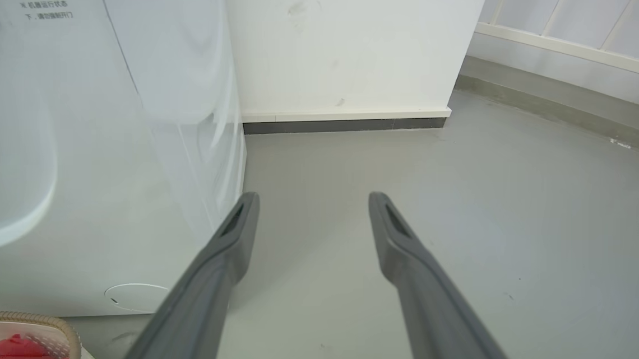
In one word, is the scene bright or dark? Bright
Find the distance between the smooth grey floor near column 456, row 222 and the white wall near column 345, row 46. I need it in cm. Just the number. 55.8
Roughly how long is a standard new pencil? About 19 centimetres
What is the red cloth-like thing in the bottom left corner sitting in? It is inside a basket with a tan rim.
camera to the smooth grey floor near column 456, row 222 distance pls
I need it in cm. Just the number. 68.3
How far away from the viewer does the dark skirting strip near column 345, row 124 sit, in cm? Just the number. 94.4
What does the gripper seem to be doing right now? It is held open over a bare patch of floor with nothing between its fingers, so no clear task can be seen yet.
